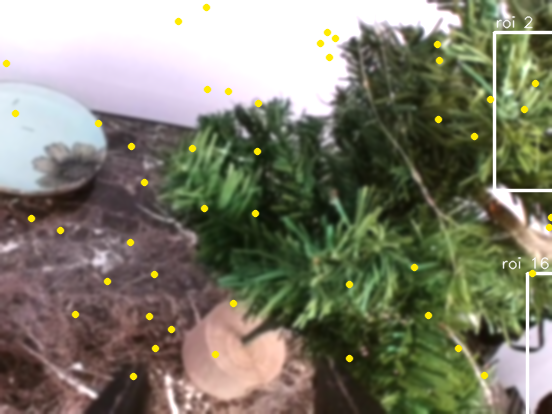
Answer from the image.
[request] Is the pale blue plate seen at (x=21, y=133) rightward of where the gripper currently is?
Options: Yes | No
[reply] No
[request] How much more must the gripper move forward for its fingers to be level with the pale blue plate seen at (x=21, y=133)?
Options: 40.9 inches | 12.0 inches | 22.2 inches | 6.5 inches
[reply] 12.0 inches
